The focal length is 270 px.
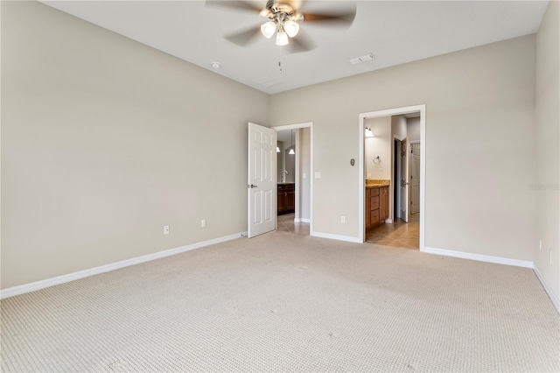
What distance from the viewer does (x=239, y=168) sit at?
470 cm

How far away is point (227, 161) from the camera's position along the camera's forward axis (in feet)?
14.6

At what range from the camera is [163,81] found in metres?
3.52

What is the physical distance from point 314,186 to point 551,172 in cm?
301

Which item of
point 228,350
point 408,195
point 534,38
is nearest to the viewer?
point 228,350

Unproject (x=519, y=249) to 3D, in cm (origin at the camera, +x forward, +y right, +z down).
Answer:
(314, 282, 74)

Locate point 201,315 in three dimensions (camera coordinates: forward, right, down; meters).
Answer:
(2.04, -0.60, 0.99)

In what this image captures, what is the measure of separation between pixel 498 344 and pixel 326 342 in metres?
1.06

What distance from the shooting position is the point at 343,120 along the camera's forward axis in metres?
4.46

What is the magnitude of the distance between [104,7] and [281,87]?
2.85 metres

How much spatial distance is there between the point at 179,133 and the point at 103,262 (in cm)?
185

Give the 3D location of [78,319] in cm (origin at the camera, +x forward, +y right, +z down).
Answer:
(200, -151, 99)

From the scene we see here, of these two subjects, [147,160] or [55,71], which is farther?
[147,160]

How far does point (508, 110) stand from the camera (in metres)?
3.17

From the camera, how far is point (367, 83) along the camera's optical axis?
419cm

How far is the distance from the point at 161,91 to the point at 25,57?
4.32ft

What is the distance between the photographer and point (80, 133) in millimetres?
2789

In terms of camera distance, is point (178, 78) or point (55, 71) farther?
point (178, 78)

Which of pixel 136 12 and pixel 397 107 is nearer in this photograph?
pixel 136 12

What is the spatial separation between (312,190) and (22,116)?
3.84 meters

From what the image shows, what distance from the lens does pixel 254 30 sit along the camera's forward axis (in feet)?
8.80

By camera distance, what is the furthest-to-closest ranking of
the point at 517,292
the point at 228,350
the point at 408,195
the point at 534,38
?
the point at 408,195 > the point at 534,38 > the point at 517,292 > the point at 228,350

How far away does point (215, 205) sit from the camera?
4.27 m
